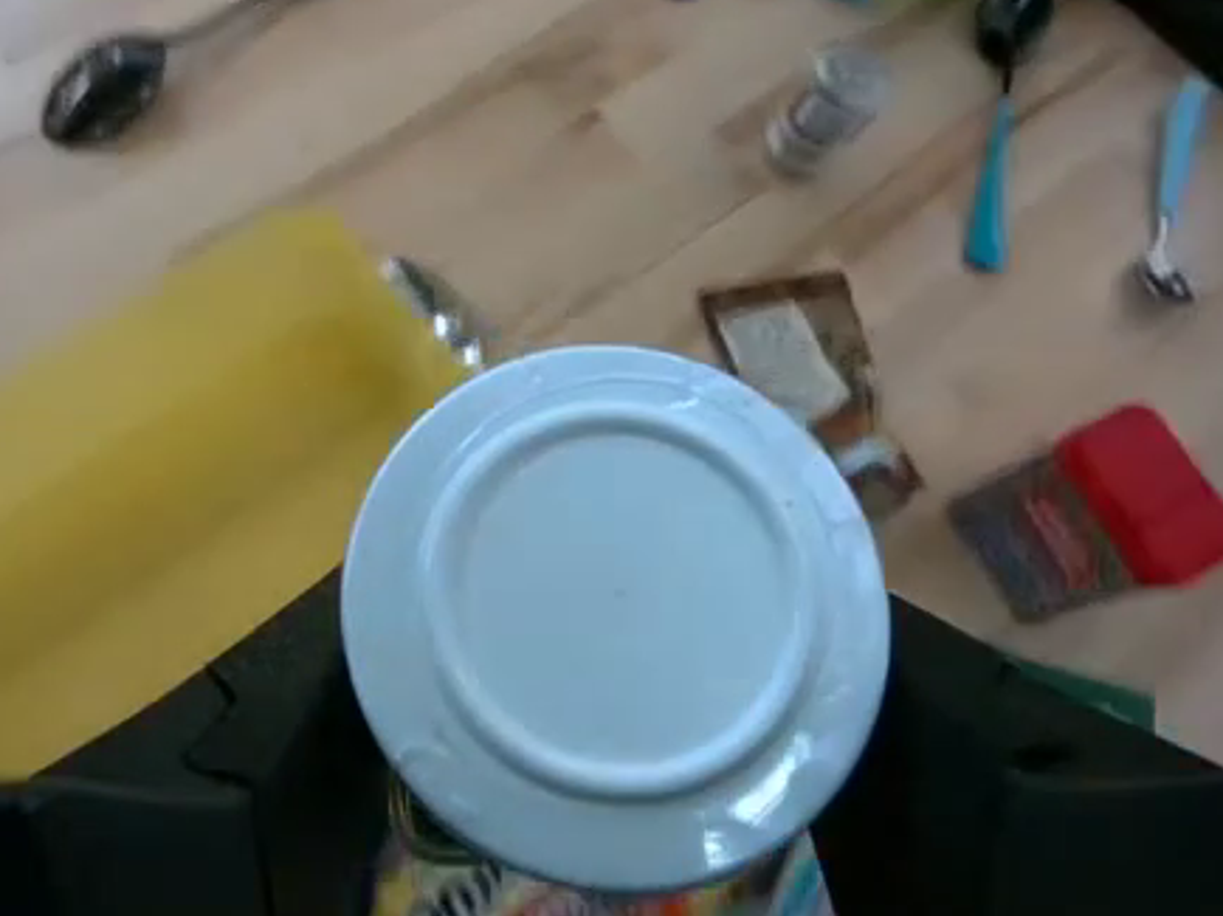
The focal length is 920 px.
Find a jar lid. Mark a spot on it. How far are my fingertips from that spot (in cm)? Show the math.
Where the fingertips would meet: at (571, 588), depth ≈ 11.0 cm
Jar lid: at (612, 590), depth ≈ 7.3 cm
Forward = object depth - fingertip depth = 7.3 - 11.0 = -3.7 cm
Right of the fingertips ≈ 0.0 cm
Down from the fingertips ≈ -0.6 cm
Total distance = sqrt(forward^2 + right^2 + down^2) = sqrt((-3.7)^2 + 0.0^2 + (-0.6)^2) = 3.7 cm
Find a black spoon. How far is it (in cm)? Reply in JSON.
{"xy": [105, 85], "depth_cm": 42.3}
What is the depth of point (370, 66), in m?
0.462
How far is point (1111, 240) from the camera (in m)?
0.481
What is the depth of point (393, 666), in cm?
7.3
